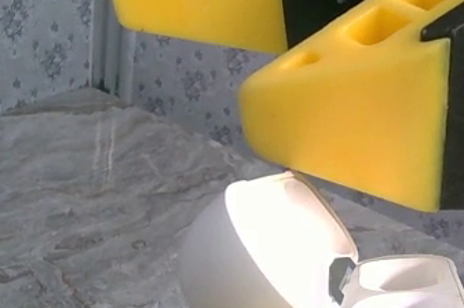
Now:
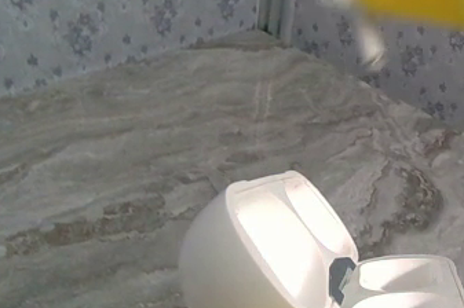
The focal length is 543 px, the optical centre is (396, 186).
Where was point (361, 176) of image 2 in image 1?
hidden
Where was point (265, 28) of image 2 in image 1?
[100, 84]
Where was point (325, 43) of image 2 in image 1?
[171, 98]
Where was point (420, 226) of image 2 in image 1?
hidden
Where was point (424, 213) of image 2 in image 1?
hidden
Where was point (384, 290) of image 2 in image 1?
on the gripper
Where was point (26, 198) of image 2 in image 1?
out of view
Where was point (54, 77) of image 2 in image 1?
out of view
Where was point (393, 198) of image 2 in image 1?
hidden
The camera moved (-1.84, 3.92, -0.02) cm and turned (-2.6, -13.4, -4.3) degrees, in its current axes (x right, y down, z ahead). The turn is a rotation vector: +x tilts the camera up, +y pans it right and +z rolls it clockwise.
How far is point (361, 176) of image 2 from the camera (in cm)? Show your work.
Match in image 1: hidden, so can't triangulate
Depth by eye ~ 58.0 cm
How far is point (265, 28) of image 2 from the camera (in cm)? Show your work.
Match in image 1: (100, 84)
Lens distortion: small
Corrected for the turn = (100, 84) rotated by (2.6, 13.4, 4.3) degrees = (255, 53)
Shift in y = 53 - 28 = 25 px
Pixels from centre = 53 - 186 = -133 px
Depth = (focal length * move down - pixels from centre * move ahead) / shift = (543 * 3.92 - (-133) * (-0.02)) / 25 = (2128.56 - 2.66) / 25 = 2125.9 / 25 = 85.0 cm
